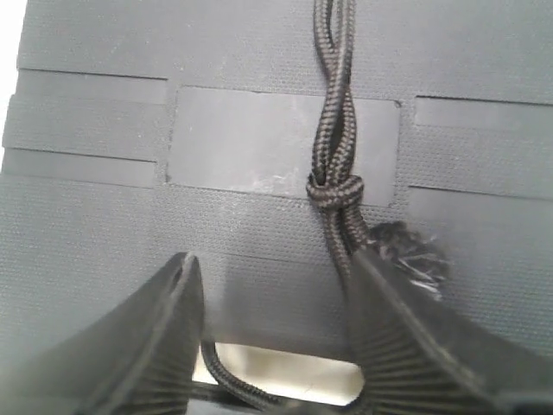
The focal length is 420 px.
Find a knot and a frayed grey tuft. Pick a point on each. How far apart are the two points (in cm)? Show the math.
Knot: at (336, 189), depth ≈ 16.6 cm
Frayed grey tuft: at (410, 258), depth ≈ 16.3 cm
Difference in the image plane ≈ 3.8 cm
Depth difference = 16.6 - 16.3 = 0.3 cm
Total distance = √(difference in the image plane² + depth difference²) = √(3.8² + 0.3²) = 3.8 cm
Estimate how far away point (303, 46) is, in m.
0.182
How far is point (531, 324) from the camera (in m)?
0.157
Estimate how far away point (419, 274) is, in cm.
16.2
